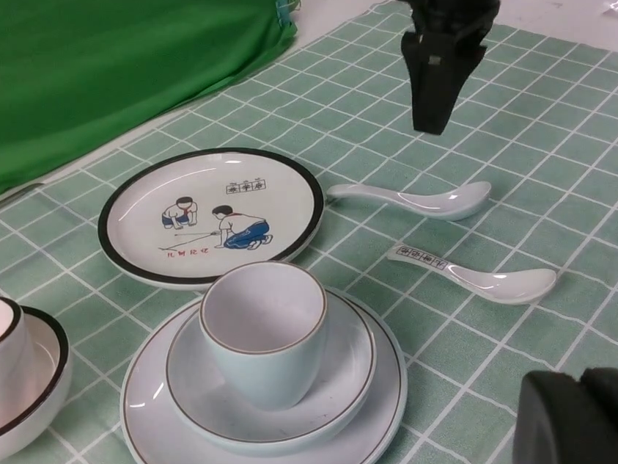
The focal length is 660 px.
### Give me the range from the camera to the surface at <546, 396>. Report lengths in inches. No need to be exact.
approximately 4 in

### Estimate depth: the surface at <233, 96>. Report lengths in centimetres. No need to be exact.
approximately 76 cm

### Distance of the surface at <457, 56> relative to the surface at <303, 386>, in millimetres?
approximately 238 mm

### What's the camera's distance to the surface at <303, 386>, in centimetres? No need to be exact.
approximately 39 cm

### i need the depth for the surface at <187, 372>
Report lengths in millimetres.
approximately 404 mm

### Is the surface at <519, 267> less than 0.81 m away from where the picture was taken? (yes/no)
yes

